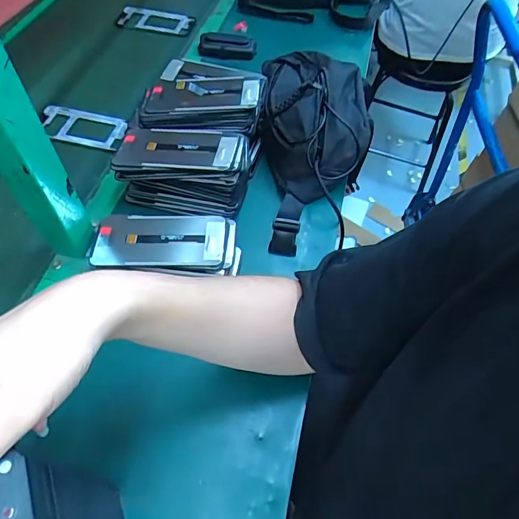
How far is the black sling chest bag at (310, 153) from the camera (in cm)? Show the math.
Edge pixels: (294, 51), (293, 255)
Physical span ≈ 29.0 cm
Span in the image = √((294 − 293)² + (255 − 51)²) = 204 px
Focal length ≈ 410 px
Depth = focal length × physical span ÷ span in the image = 410 × 29.0 ÷ 204 = 58.3 cm
